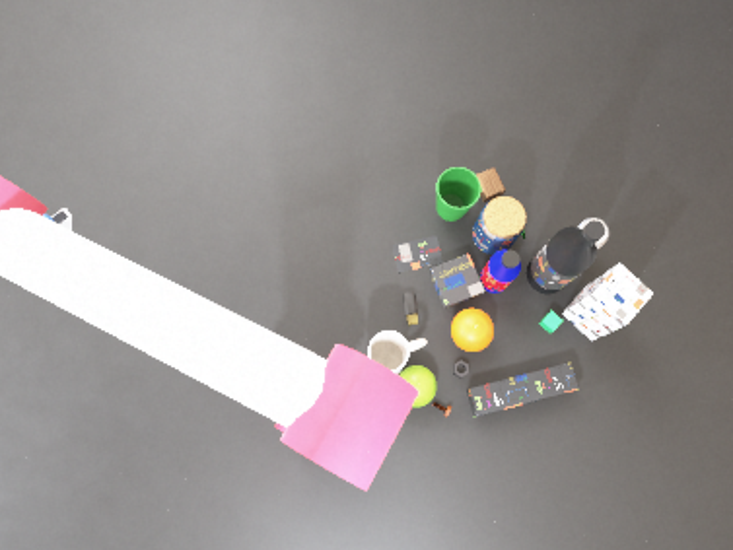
Compute the depth of the jar at pixel [498, 224] in camera coordinates.
1.29 m
camera to the box at pixel [607, 302] distance pls
1.20 m
Estimate depth: the bottle at pixel [500, 271].
1.27 m
How far away from the viewer does the point at [584, 424] sit?
1.34 m
Please report the distance between the lens and the point at [518, 30].
1.51 m
